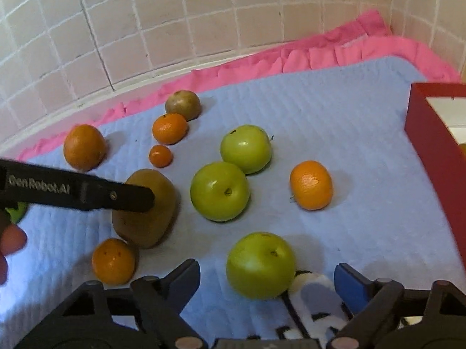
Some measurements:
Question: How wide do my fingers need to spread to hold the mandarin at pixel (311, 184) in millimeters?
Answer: Roughly 35 mm.

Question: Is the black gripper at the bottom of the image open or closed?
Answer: The gripper is open.

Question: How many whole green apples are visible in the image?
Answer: There are three whole green apples.

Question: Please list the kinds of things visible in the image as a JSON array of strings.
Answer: ["green apples", "orange citrus fruits", "brown fruits", "red box", "blue cloth", "pink ruffled fabric", "tiled wall", "black gripper", "black bar with white lettering", "human fingers"]

